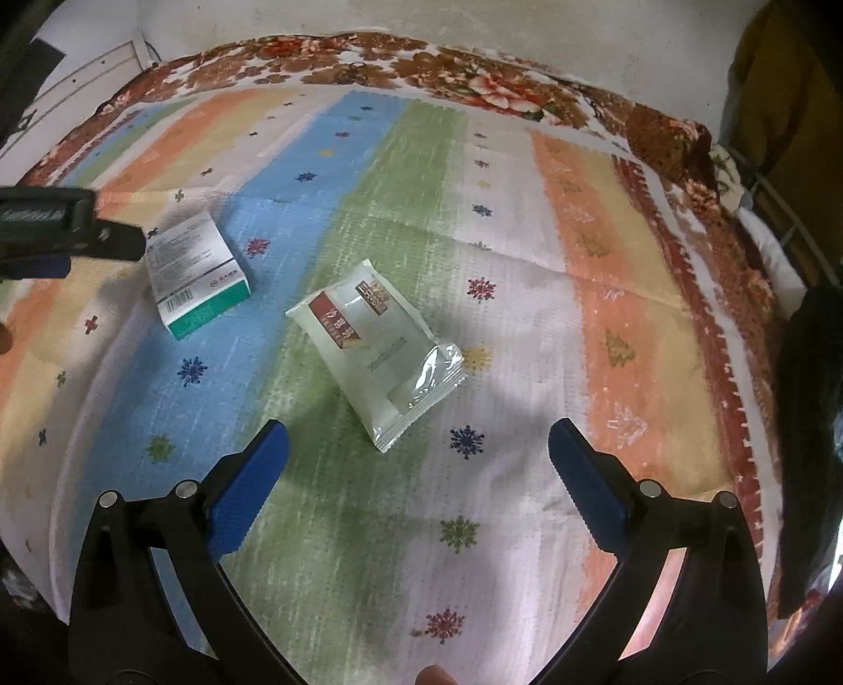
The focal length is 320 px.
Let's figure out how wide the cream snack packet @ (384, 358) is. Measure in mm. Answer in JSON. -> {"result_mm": 62}
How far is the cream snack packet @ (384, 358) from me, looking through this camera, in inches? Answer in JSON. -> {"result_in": 7.3}
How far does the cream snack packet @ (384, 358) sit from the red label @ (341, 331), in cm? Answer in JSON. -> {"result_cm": 3.1}
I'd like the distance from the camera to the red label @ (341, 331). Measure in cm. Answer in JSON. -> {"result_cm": 19.1}
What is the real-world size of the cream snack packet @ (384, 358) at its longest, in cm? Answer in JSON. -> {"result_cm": 9.8}
